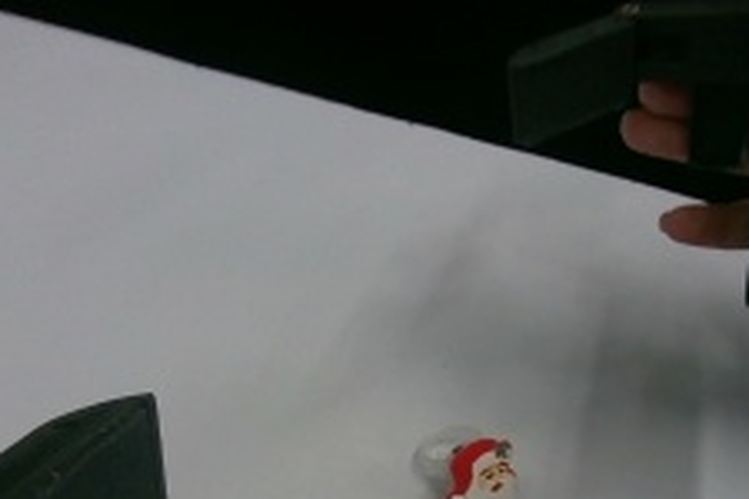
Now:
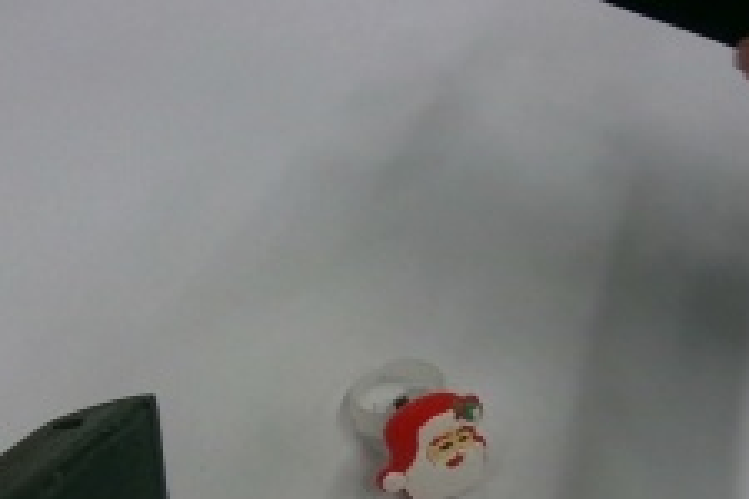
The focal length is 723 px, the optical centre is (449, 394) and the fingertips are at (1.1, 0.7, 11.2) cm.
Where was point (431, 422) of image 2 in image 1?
[480, 459]
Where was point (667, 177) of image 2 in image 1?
[629, 297]
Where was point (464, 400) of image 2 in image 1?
[500, 444]
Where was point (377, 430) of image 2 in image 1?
[443, 470]
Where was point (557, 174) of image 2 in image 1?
[548, 299]
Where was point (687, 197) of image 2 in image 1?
[646, 310]
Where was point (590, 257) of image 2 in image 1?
[578, 355]
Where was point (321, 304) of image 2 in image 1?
[390, 393]
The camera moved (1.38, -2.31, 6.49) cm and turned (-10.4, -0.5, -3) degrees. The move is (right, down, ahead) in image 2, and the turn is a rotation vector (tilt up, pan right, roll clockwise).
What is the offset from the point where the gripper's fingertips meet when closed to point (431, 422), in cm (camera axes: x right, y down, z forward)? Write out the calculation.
Same point in image 1: (480, 459)
Lens distortion: small
With the camera's turn undone = (480, 459) rotated by (10.4, 0.5, 3) degrees = (486, 329)
Parallax in y = 329 - 422 = -93 px
Pixels from centre = 329 - 394 = -65 px
Depth = (focal length * move down - pixels from centre * move ahead) / parallax = (723 * (-2.31) - (-65) * 6.49) / (-93) = (-1670.13 - (-421.85)) / (-93) = -1248.28 / (-93) = 13.4 cm
Right of the camera = (x - centre x) * depth / focal length = (431 - 449) * 13.4 / 723 = -0.3 cm
Down from the camera = (y - centre y) * depth / focal length = (422 - 394) * 13.4 / 723 = 0.5 cm
From the fingertips = (right, down, depth) - fingertips = (-0.3, 0.5, 13.4) - (1.1, 0.7, 11.2) = (-1.4, -0.2, 2.2) cm
Between the fingers? no
